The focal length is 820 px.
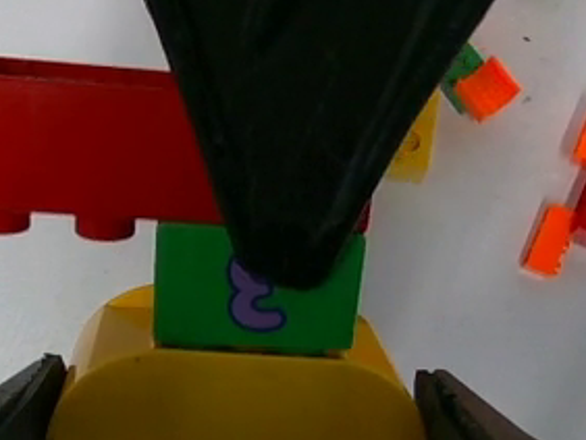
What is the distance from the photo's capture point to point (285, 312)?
128 mm

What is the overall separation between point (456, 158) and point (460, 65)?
0.033 m

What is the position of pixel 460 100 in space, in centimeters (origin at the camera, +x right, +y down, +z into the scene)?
(5.9, -4.2, 29.4)

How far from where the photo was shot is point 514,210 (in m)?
0.293

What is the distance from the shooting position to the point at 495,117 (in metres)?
0.300

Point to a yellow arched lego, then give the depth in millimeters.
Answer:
(240, 409), 129 millimeters

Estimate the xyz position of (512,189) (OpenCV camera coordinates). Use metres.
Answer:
(0.078, -0.010, 0.294)

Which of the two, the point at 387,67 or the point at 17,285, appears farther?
the point at 17,285

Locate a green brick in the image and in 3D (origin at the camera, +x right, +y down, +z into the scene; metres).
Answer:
(260, 289), at (-0.005, 0.011, 0.126)

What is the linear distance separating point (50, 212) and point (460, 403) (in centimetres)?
6.8

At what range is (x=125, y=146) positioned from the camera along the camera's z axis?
0.120 m

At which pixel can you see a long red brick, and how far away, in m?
[61, 158], 0.119 m

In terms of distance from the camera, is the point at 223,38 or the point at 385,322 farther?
the point at 385,322

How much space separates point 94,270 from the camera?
11.53 inches

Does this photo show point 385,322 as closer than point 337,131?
No

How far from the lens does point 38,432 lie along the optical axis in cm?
12.4

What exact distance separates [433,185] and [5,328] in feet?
0.534

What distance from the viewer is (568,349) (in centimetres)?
28.2

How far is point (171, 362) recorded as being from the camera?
127 millimetres

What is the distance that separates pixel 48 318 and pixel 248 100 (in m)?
0.210
